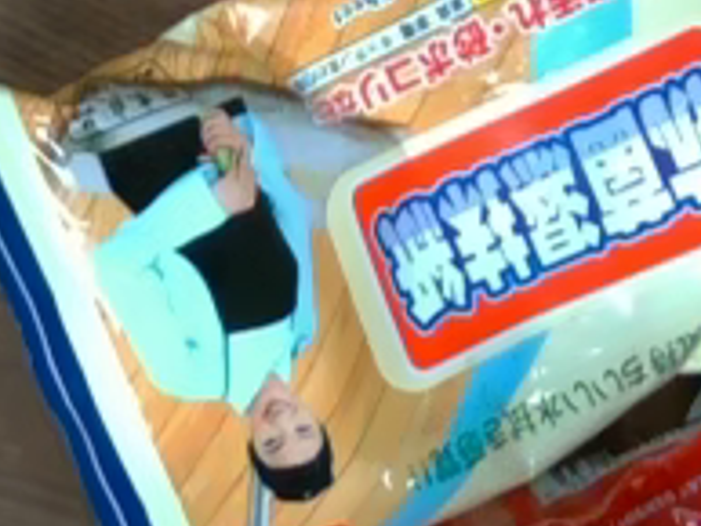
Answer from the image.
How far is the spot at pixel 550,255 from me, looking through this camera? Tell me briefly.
10.1 inches or so.
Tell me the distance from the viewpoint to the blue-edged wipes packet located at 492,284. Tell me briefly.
10.1 inches.
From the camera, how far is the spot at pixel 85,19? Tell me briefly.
Around 10.2 inches.
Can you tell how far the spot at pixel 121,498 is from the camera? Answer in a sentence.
That's 9.7 inches.
